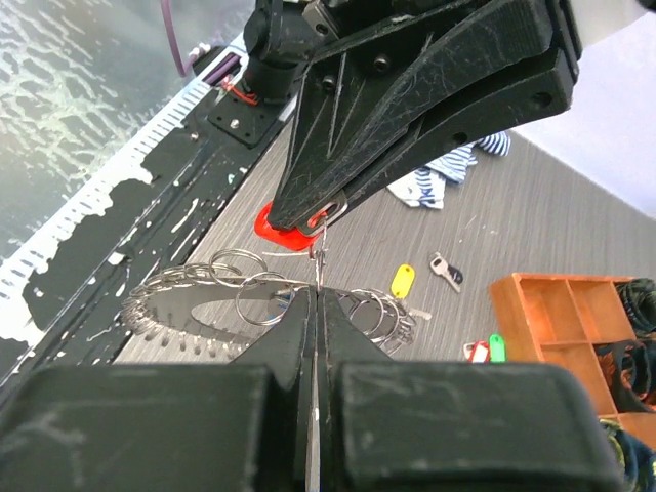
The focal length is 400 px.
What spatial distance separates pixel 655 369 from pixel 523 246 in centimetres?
21.5

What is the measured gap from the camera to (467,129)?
0.159 meters

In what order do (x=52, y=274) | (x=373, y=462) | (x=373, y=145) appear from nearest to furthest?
(x=373, y=462), (x=373, y=145), (x=52, y=274)

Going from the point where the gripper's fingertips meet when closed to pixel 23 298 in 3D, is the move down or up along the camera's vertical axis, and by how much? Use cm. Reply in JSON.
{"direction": "down", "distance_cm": 2.5}

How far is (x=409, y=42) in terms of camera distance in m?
0.153

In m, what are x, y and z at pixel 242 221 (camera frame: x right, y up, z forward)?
(-0.092, 0.033, 0.461)

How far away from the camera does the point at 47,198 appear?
398 mm

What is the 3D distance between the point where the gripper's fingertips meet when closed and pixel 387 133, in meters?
0.068

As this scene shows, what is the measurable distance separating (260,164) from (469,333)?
1.098 ft

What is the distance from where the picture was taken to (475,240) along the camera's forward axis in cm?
56.9

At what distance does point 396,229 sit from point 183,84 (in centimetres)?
33.3

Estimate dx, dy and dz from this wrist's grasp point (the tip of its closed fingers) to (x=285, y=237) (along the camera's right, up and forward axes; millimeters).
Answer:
(-14, 24, 27)

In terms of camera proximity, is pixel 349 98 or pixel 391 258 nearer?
pixel 349 98

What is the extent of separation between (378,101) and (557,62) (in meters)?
0.063

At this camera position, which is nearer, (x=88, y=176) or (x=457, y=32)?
(x=457, y=32)

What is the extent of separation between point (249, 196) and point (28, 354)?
26.4cm

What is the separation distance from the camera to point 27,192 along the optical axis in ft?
1.293

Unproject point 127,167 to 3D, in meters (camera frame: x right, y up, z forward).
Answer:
(-0.214, 0.091, 0.440)

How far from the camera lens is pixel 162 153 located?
0.462 m

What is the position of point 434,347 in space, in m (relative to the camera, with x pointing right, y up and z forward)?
(0.131, -0.114, 0.472)

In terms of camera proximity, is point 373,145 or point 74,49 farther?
point 74,49

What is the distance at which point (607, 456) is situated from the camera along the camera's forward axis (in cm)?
3.1

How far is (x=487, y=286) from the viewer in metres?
0.540

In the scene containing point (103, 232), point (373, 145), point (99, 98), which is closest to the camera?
point (373, 145)

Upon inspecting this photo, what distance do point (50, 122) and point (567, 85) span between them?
48.7 cm

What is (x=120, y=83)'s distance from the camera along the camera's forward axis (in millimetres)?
484

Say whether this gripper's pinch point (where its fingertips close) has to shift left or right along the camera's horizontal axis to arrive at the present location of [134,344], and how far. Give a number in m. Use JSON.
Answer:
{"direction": "left", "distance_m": 0.172}
